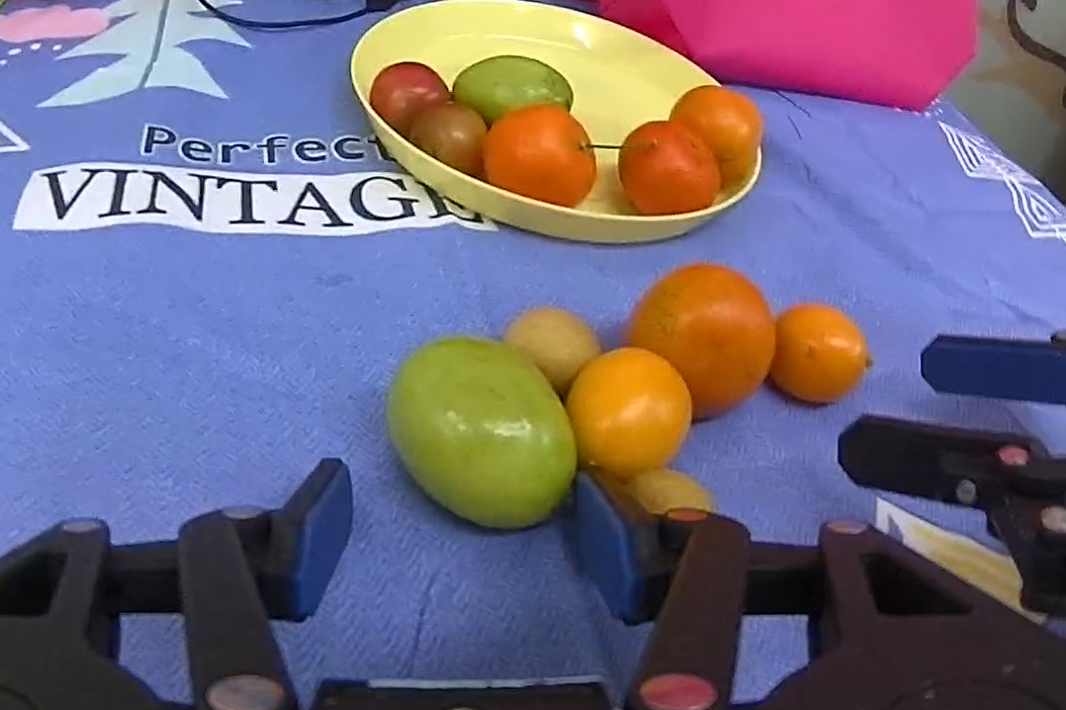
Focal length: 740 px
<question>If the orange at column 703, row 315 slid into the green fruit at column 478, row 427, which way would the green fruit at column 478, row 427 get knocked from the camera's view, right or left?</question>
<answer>left</answer>
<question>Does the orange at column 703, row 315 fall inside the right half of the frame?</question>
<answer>yes</answer>
